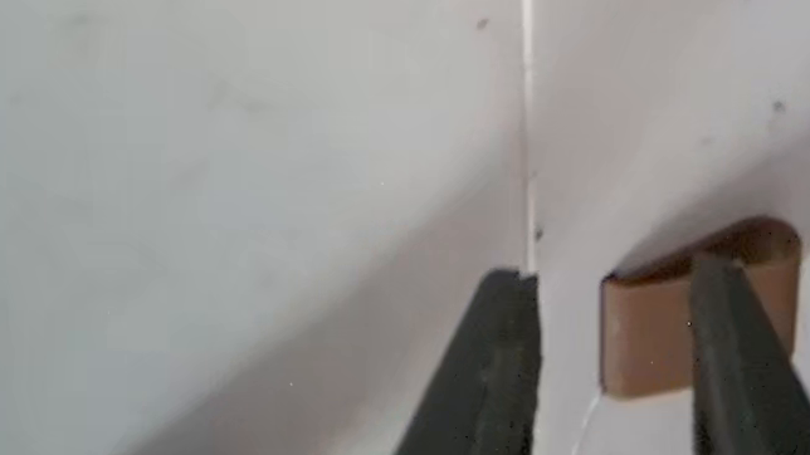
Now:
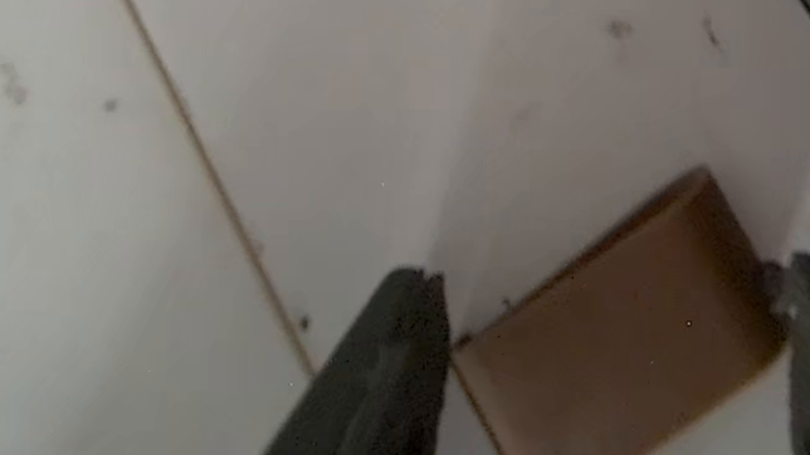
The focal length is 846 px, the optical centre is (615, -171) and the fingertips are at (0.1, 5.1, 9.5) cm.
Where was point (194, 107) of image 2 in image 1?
[529, 49]
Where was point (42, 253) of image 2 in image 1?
[391, 114]
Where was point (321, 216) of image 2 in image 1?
[574, 166]
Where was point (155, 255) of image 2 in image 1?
[468, 152]
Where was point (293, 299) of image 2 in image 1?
[538, 218]
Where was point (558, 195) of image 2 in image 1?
[695, 201]
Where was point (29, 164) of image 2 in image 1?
[413, 44]
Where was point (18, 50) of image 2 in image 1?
out of view
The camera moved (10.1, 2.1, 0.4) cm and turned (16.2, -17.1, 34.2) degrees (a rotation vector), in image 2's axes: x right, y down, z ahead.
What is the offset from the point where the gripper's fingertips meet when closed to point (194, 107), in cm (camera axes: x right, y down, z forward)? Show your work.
Same point in image 1: (529, 49)
Lens distortion: small
Without the rotation = (529, 49) rotated by (-16.2, 17.1, -34.2) degrees = (1019, 266)
Disparity in x = 1019 - 194 = 825 px
Pixels from centre = 1019 - 615 = 404 px
Depth = (focal length * move right - pixels from centre * move ahead) / disparity = (846 * 10.1 - 404 * 0.4) / 825 = (8544.6 - 161.6) / 825 = 8383 / 825 = 10.2 cm
Right of the camera: about -5.1 cm
Down from the camera: about 3.1 cm
From the fingertips = (right, down, depth) - fingertips = (-5.1, 3.1, 10.2) - (0.1, 5.1, 9.5) = (-5.2, -2.0, 0.7) cm
Between the fingers? no
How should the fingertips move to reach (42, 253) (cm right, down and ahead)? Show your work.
Same point in image 1: (391, 114)
Lens distortion: small
Without the rotation = (391, 114) rotated by (-16.2, 17.1, -34.2) degrees = (928, 419)
Disparity in x = 928 - 42 = 886 px
Pixels from centre = 928 - 615 = 313 px
Depth = (focal length * move right - pixels from centre * move ahead) / disparity = (846 * 10.1 - 313 * 0.4) / 886 = (8544.6 - 125.2) / 886 = 8419.4 / 886 = 9.5 cm
Right of the camera: about -6.4 cm
Down from the camera: about 4.4 cm
From the fingertips = (right, down, depth) - fingertips = (-6.4, 4.4, 9.5) - (0.1, 5.1, 9.5) = (-6.5, -0.7, 0.0) cm
Between the fingers? no
